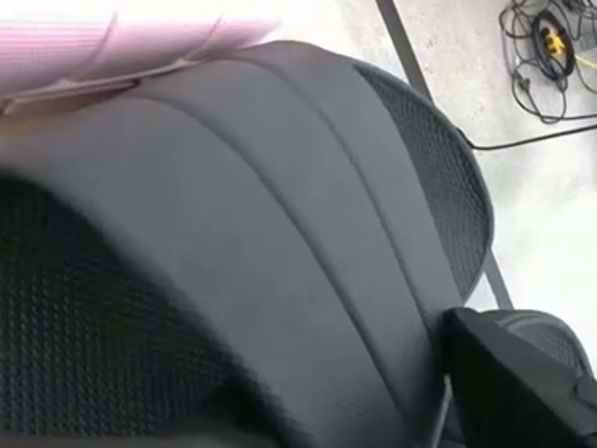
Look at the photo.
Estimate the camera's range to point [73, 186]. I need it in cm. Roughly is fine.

Approximately 8 centimetres.

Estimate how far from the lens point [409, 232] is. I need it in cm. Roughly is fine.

Approximately 10 centimetres.

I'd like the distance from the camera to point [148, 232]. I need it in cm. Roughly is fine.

Approximately 8 centimetres.

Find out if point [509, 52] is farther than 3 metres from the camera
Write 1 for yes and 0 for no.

0

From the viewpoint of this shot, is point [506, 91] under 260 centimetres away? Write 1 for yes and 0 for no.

1

